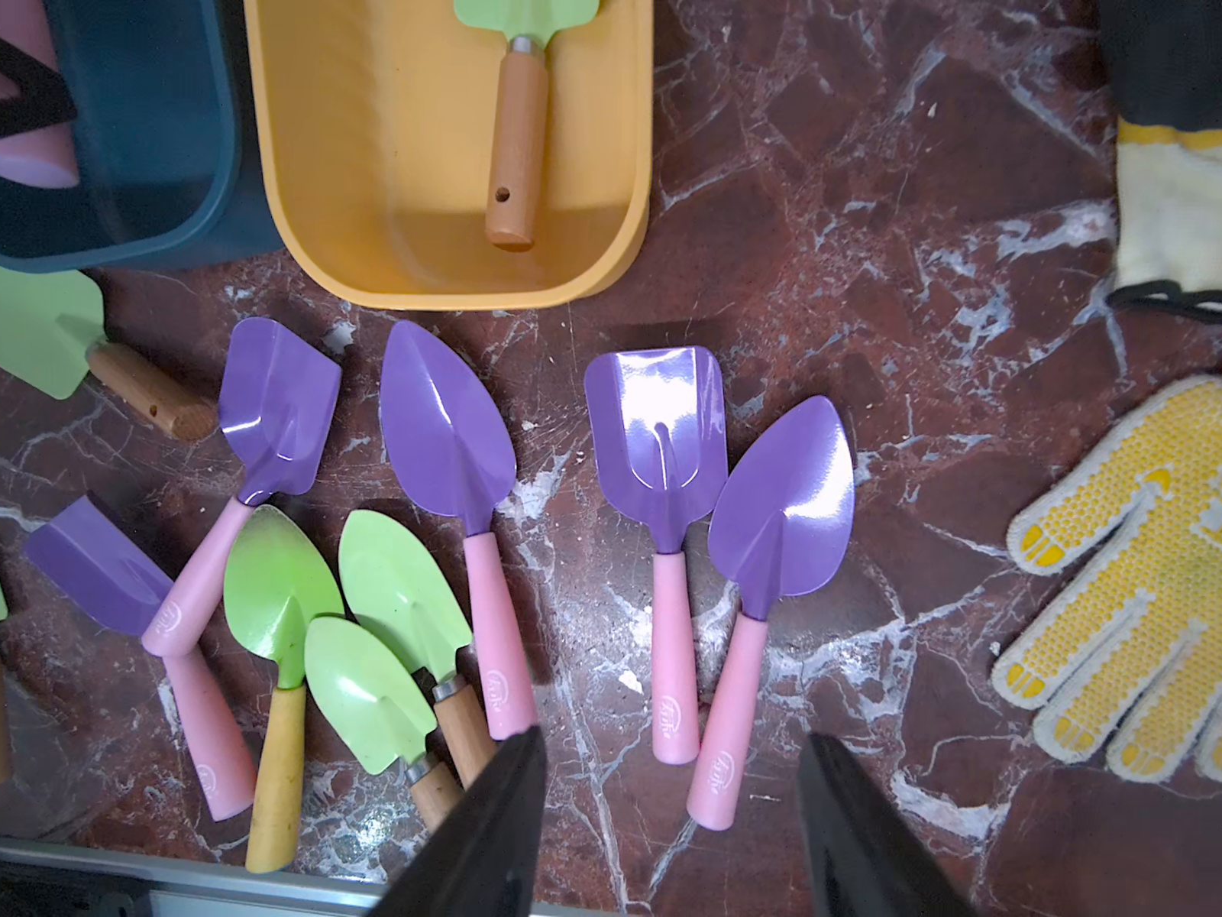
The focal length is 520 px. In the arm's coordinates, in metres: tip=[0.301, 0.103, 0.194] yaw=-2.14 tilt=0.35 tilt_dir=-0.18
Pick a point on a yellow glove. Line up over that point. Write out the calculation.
Yellow glove: pixel (1191, 572)
Going straight down, the gripper lands at: (718, 516)
Gap right in the image ≈ 0.230 m
Gap up in the image ≈ -0.018 m
Image right, in the arm's axes = (cos(yaw), sin(yaw)) = (cos(-2.14), sin(-2.14)) = (-0.539, -0.842)
Image up, in the arm's axes = (-sin(yaw), cos(yaw)) = (0.842, -0.539)
Move = gap right × image right + gap up × image up = 0.230 × (-0.539, -0.842) + (-0.018) × (0.842, -0.539) = (-0.139, -0.184) m
Target = tip + move = (0.301, 0.103) + (-0.139, -0.184) = (0.162, -0.081) m
Distance to move = √((-0.139)² + (-0.184)²) = 0.231 m
Already lined up (within 0.02 m)? 0.231 ≥ 0.02, so no
